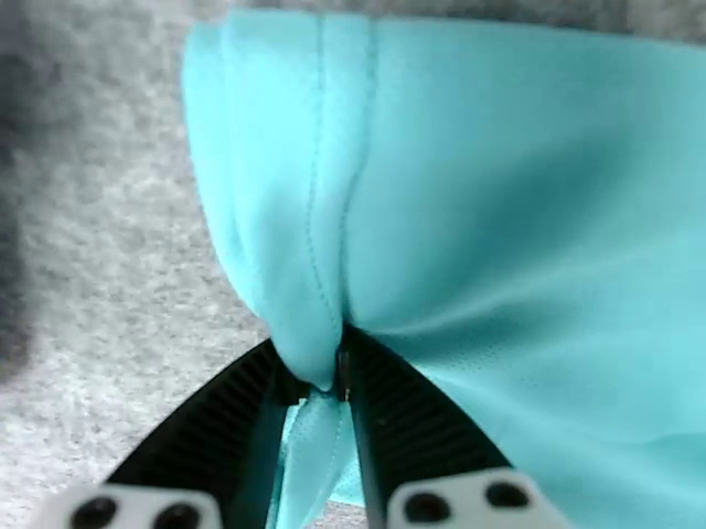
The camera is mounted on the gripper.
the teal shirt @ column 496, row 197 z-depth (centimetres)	8.3
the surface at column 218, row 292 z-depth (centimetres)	10.6
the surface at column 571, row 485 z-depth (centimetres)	15.2
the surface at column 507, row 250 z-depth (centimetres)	9.0
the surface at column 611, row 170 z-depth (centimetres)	7.8
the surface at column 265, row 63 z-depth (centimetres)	6.9
